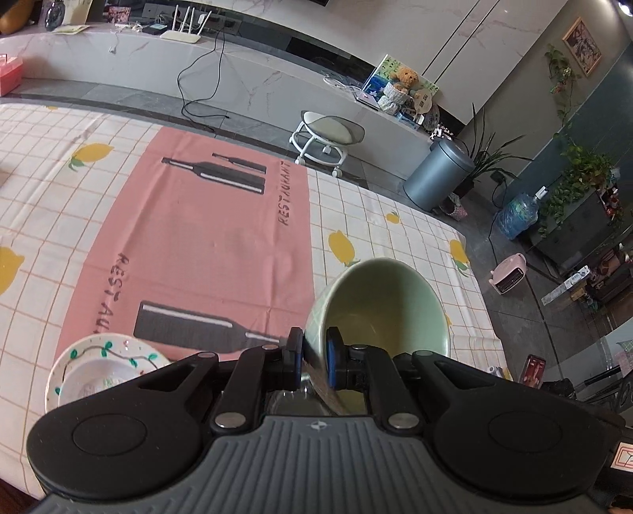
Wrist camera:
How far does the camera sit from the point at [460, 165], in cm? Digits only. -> 132.8
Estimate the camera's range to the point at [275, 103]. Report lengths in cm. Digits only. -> 127.5
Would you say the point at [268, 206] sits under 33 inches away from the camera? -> Yes
